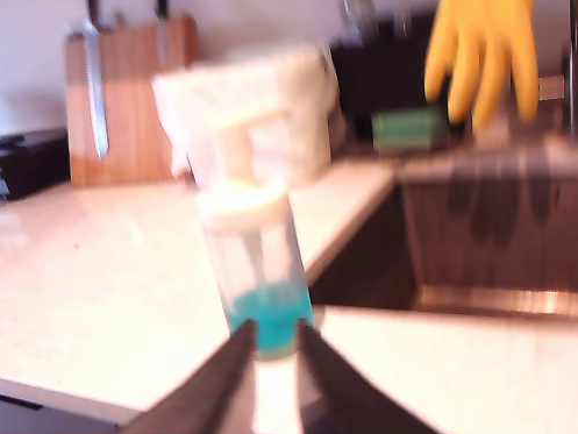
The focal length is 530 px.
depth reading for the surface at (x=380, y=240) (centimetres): 69.3
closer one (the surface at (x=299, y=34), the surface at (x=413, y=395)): surface at (x=413, y=395)
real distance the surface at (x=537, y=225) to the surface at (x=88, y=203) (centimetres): 67.1
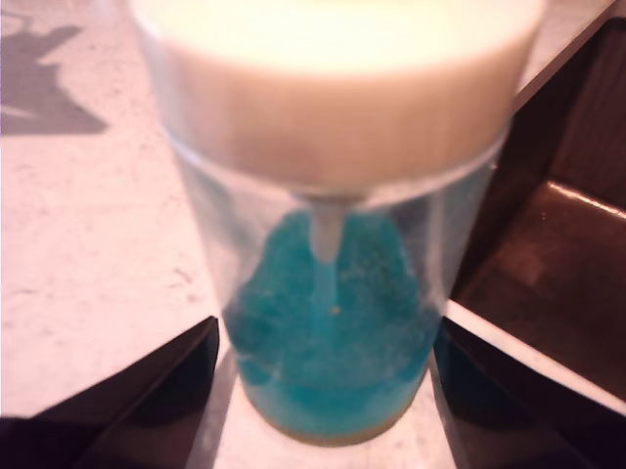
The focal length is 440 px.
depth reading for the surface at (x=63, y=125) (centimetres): 24.9
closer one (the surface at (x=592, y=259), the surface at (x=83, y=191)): surface at (x=83, y=191)
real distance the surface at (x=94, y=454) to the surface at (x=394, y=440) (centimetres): 9.1
